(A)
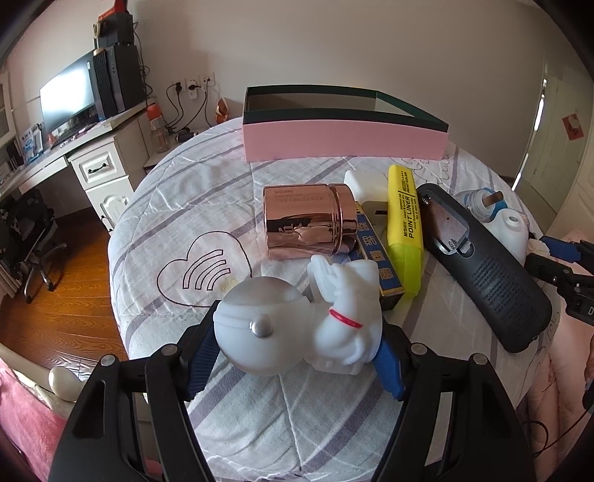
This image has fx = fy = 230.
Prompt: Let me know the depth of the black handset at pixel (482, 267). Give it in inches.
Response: approx. 4.4 in

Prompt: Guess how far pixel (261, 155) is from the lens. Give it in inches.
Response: approx. 9.6 in

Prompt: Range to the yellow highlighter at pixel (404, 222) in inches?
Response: approx. 5.4 in

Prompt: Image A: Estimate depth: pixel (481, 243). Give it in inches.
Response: approx. 4.5 in

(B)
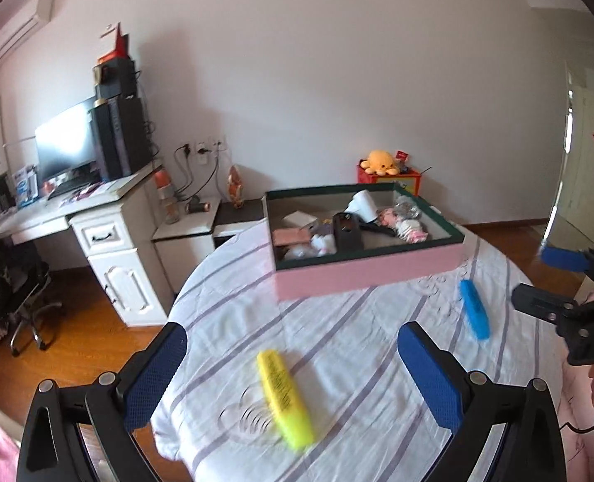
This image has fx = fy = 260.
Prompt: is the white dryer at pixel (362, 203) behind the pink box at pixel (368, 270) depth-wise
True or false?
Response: true

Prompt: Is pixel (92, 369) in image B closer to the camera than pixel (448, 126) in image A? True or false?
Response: false

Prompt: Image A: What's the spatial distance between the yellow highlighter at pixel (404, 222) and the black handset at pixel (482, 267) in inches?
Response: approx. 2.5 in

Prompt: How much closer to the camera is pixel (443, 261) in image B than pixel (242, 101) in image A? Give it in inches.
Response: 31.1 in

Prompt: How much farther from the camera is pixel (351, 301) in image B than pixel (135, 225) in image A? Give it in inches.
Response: 5.2 in

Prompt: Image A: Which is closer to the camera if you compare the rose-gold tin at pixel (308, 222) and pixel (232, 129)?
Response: the rose-gold tin at pixel (308, 222)

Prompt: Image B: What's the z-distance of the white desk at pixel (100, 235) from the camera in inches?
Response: approx. 32.5 in

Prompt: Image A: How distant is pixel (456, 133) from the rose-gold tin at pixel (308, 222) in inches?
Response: approx. 83.7 in

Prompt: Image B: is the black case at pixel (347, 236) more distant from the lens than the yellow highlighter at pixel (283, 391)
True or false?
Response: true

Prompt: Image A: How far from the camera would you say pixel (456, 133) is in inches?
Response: approx. 55.8 in

